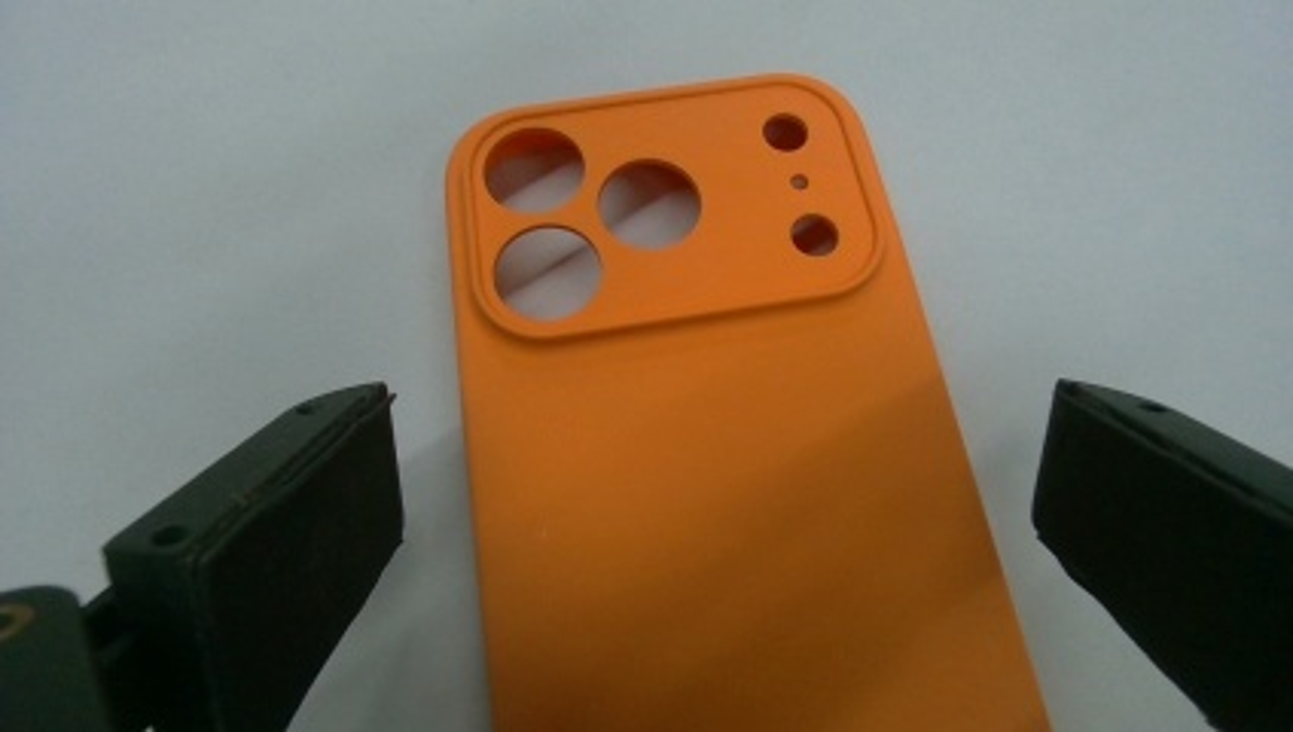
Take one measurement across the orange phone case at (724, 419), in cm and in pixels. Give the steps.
Real size ~ 7.5 cm
Endpoints: (468, 445), (950, 398)
Size in pixels = sqrt((950 - 468)**2 + (445 - 398)**2) = 484 px
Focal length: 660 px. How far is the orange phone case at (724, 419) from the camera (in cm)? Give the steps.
Distance from the camera = focal length * real size / size in pixels = 660 * 7.5 / 484 = 10.2 cm
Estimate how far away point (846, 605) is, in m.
0.094
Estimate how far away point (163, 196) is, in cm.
12.5
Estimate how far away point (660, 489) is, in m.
0.098
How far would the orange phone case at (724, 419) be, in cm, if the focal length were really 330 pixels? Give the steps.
Distance from the camera = focal length * real size / size in pixels = 330 * 7.5 / 484 = 5.1 cm
